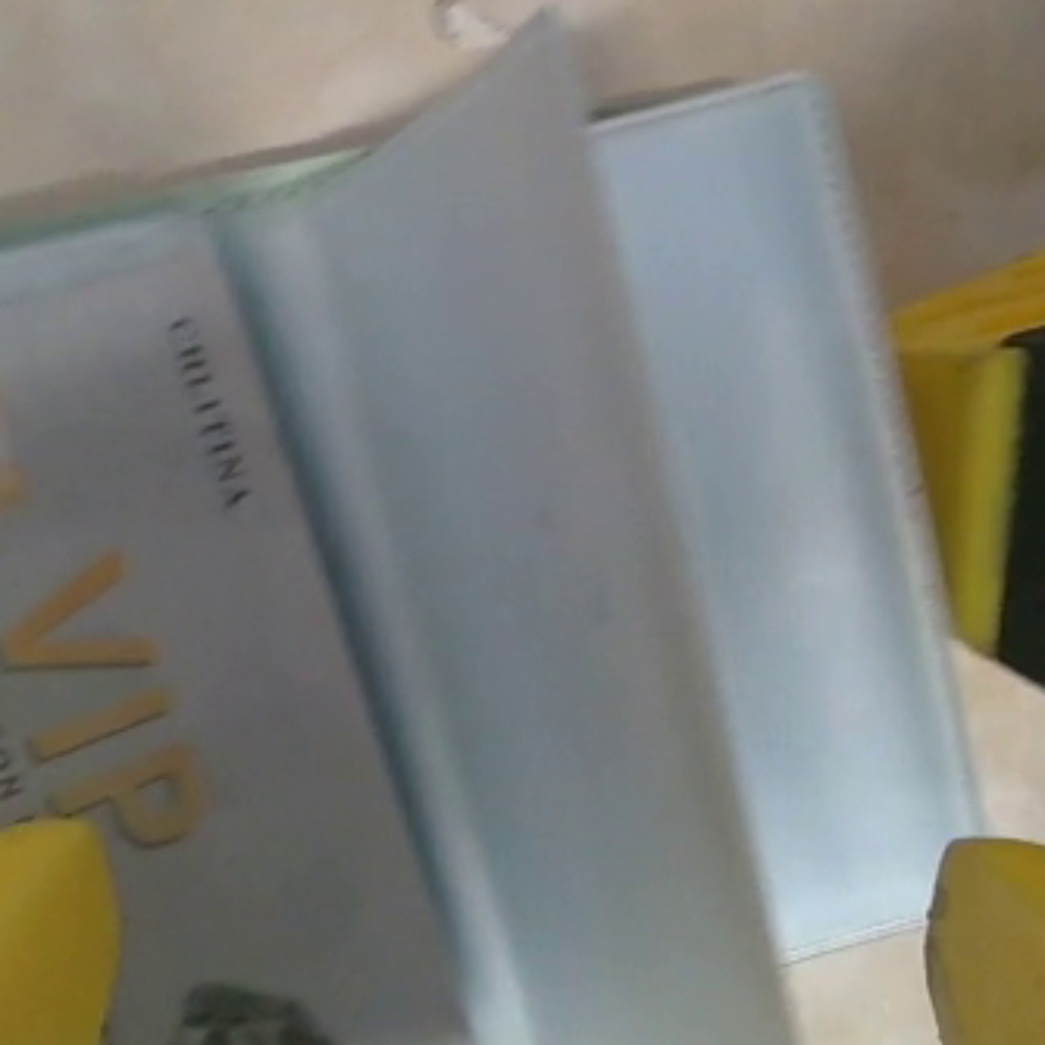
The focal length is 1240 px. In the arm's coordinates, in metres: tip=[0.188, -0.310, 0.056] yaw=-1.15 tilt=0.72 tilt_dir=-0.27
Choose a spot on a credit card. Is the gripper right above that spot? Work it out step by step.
Credit card: pixel (67, 652)
Where the gripper would land: (353, 803)
Error right in the image ≈ -0.029 m
Error up in the image ≈ 0.016 m
Image right, in the arm's axes = (cos(yaw), sin(yaw)) = (cos(-1.15), sin(-1.15)) = (0.408, -0.913)
Image up, in the arm's axes = (-sin(yaw), cos(yaw)) = (0.913, 0.408)
Move = error right × image right + error up × image up = -0.029 × (0.408, -0.913) + 0.016 × (0.913, 0.408) = (0.003, 0.033) m
New position = tip + move = (0.188, -0.310) + (0.003, 0.033) = (0.191, -0.277) m
Length of the move = √(0.003² + 0.033²) = 0.033 m
Lined up (within 0.02 m)? 0.033 ≥ 0.02, so no
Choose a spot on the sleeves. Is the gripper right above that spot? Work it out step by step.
Sleeves: pixel (739, 495)
Where the gripper would land: (353, 803)
Error right in the image ≈ 0.036 m
Error up in the image ≈ 0.032 m
Image right, in the arm's axes = (cos(yaw), sin(yaw)) = (cos(-1.15), sin(-1.15)) = (0.408, -0.913)
Image up, in the arm's axes = (-sin(yaw), cos(yaw)) = (0.913, 0.408)
Move = error right × image right + error up × image up = 0.036 × (0.408, -0.913) + 0.032 × (0.913, 0.408) = (0.044, -0.020) m
New position = tip + move = (0.188, -0.310) + (0.044, -0.020) = (0.232, -0.330) m
Length of the move = √(0.044² + (-0.020)²) = 0.048 m
Lined up (within 0.02 m)? 0.048 ≥ 0.02, so no
